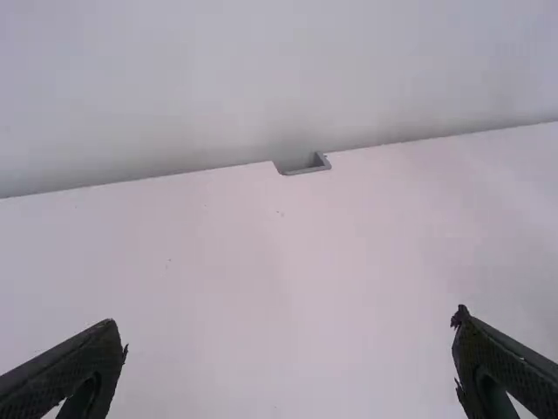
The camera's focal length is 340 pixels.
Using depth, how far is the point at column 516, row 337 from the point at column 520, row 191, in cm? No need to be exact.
22 centimeters.
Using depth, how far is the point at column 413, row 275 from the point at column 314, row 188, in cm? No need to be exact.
14 centimeters.
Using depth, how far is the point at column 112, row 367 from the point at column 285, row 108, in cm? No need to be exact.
35 centimeters.
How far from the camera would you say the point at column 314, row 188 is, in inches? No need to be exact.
15 inches.
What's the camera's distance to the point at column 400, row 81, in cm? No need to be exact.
43 centimeters.
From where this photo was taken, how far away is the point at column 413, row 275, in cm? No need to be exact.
31 centimeters.
